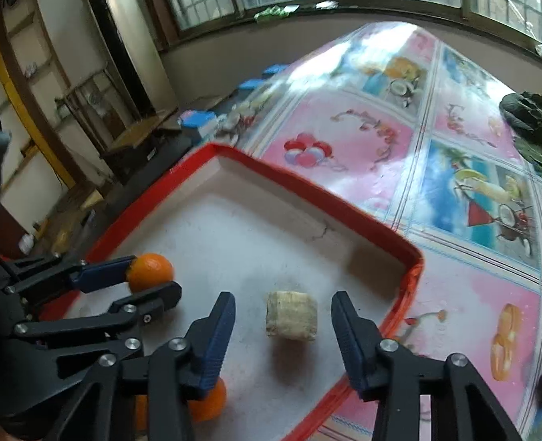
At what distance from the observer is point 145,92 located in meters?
1.361

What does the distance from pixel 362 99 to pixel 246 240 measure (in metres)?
0.202

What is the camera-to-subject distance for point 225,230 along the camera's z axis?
189 millimetres

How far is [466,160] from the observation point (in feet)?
0.617

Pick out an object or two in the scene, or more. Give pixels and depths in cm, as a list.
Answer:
- beige block (292, 315): 11.4 cm
- orange (151, 271): 14.2 cm

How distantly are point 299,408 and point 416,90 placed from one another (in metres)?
0.347

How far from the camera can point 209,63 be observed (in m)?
1.369

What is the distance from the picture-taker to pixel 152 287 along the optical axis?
0.140 metres

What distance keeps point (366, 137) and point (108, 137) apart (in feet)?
5.287

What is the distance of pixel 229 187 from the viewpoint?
216mm

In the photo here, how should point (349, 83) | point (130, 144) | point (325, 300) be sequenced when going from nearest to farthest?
point (325, 300), point (349, 83), point (130, 144)

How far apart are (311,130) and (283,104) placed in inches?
2.00

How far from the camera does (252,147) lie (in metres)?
0.238

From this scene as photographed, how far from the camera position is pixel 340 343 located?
9.4 cm

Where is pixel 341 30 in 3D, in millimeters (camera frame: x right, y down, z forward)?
(320, -925, 891)

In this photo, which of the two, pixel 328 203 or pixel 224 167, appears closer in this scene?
pixel 328 203

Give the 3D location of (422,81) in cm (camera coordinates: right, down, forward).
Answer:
(19.9, -19.3, 24.8)

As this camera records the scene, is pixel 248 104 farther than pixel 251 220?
Yes
